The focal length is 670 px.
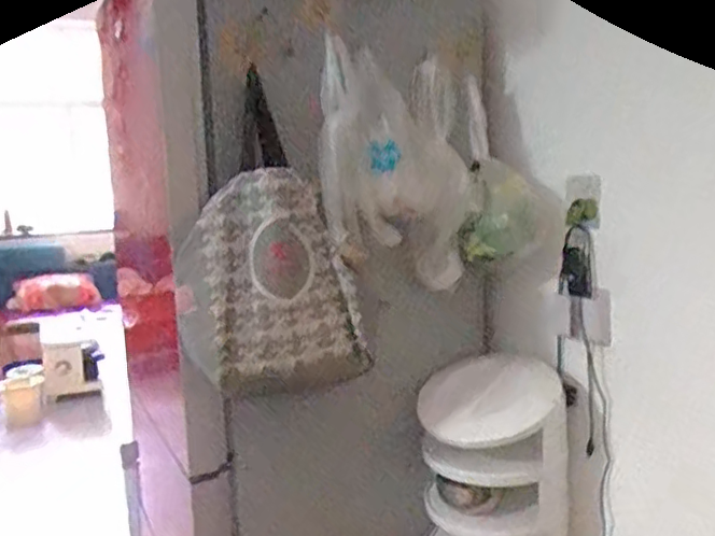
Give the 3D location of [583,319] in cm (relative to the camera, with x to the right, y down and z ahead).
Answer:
(36.7, 8.3, 109.1)

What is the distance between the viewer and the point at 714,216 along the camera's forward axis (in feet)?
3.471

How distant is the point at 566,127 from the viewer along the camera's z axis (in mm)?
1147

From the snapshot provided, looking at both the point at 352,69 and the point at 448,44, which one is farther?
the point at 448,44

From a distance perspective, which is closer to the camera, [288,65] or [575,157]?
[288,65]

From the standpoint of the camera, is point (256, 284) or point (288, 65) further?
point (288, 65)

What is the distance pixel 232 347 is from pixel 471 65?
644mm

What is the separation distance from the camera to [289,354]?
909 mm

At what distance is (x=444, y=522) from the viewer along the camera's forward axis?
111.5 centimetres

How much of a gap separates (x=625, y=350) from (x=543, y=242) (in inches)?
8.48

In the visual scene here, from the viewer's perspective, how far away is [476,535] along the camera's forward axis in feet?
3.576

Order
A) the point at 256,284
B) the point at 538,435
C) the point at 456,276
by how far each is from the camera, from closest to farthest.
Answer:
1. the point at 256,284
2. the point at 538,435
3. the point at 456,276

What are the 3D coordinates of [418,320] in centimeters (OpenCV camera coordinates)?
(10.2, 8.7, 112.2)

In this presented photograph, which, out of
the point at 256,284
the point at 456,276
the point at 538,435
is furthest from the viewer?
the point at 456,276

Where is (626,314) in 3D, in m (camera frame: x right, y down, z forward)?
(0.430, 0.075, 1.073)

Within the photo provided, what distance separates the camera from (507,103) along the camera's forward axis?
1168 millimetres

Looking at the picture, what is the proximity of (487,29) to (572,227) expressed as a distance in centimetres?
37.8

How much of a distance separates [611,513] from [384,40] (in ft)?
2.798

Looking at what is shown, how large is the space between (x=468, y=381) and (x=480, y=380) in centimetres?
2.2

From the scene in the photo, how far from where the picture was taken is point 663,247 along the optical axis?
107.3cm

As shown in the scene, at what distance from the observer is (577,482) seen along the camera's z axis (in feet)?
3.637

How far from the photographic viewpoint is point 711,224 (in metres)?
1.059

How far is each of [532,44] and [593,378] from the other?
1.905 ft
